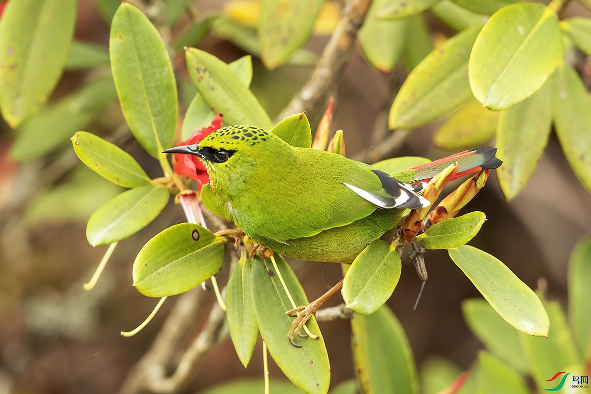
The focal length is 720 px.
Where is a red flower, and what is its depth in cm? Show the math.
Pixel: (194, 161)
Edge pixels: (186, 177), (218, 113)
Apparent size = √((218 - 186)² + (177 - 113)²) = 72 px
Actual size ≈ 2.5 cm
Depth = focal length × actual size / apparent size = 720 × 2.5 / 72 = 25.0 cm
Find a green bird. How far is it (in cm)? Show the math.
Pixel: (311, 191)
Edge pixels: (164, 151), (495, 168)
Apparent size = √((495 - 164)² + (168 - 151)²) = 331 px
Actual size ≈ 11.0 cm
Depth = focal length × actual size / apparent size = 720 × 11.0 / 331 = 23.9 cm
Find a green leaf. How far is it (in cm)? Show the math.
Pixel: (143, 79)
Edge pixels: (125, 2), (160, 151)
Apparent size = √((160 - 125)² + (151 - 2)²) = 153 px
Actual size ≈ 5.7 cm
Depth = focal length × actual size / apparent size = 720 × 5.7 / 153 = 26.8 cm
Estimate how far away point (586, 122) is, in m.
0.308
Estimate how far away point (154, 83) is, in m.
0.268
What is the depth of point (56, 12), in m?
0.328
